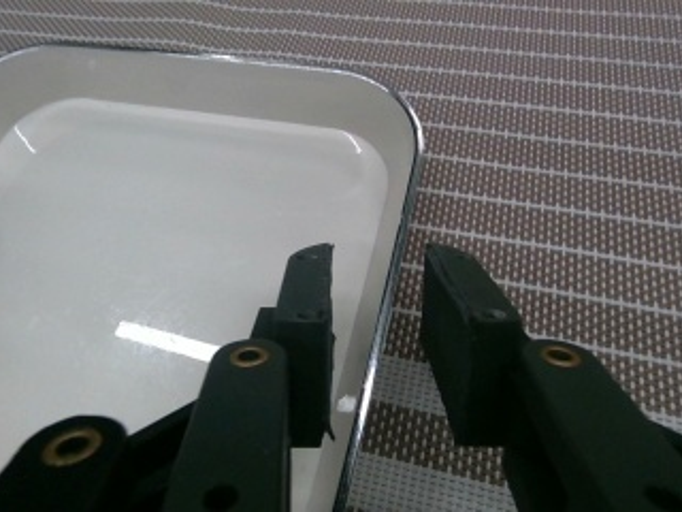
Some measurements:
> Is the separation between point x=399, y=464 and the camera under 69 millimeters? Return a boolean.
false
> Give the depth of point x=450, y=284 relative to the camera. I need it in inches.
Maybe 3.2 inches.
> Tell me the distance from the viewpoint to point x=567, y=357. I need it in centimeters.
About 6.8 centimeters.
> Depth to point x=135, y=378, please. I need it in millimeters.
About 115 millimeters.
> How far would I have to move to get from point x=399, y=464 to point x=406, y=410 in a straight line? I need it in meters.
They're about 0.011 meters apart.
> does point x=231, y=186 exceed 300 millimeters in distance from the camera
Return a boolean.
false
